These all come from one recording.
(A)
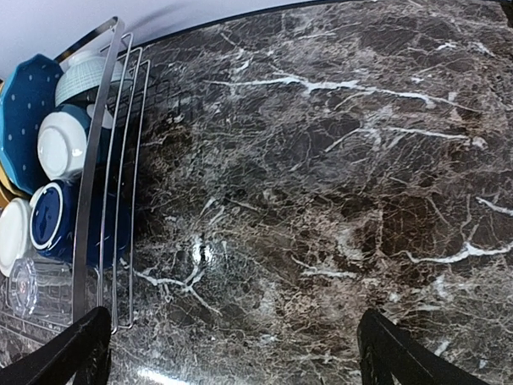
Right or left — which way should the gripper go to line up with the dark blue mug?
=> Left
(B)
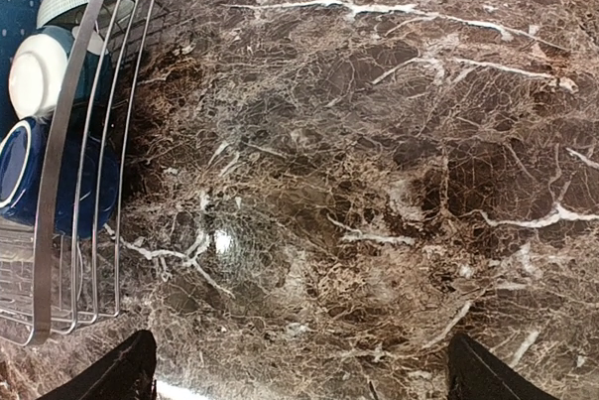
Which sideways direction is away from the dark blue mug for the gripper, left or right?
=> Right
